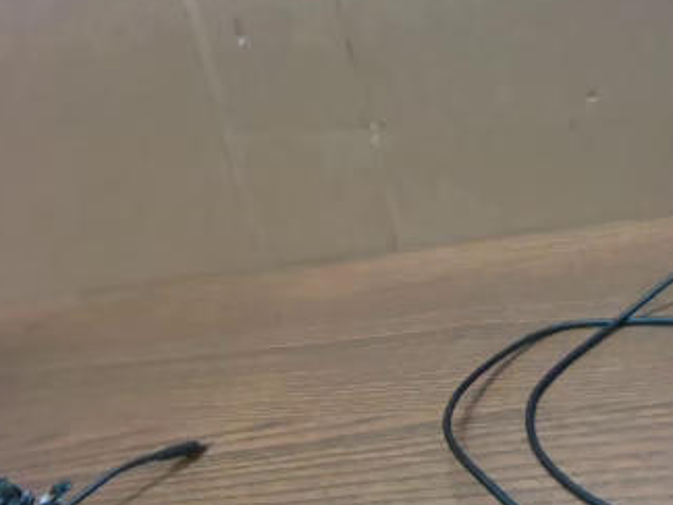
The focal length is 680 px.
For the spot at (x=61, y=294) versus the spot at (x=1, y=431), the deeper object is the spot at (x=61, y=294).
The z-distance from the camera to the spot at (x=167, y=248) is 28.9 inches.
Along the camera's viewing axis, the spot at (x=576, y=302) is 19.0 inches out.
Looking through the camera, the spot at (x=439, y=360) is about 18.1 inches away.
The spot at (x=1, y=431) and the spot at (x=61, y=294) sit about 11.1 inches from each other.
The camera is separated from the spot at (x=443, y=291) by 21.8 inches.
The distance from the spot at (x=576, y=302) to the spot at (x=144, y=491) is 12.6 inches.
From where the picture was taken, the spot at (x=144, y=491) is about 16.5 inches away.
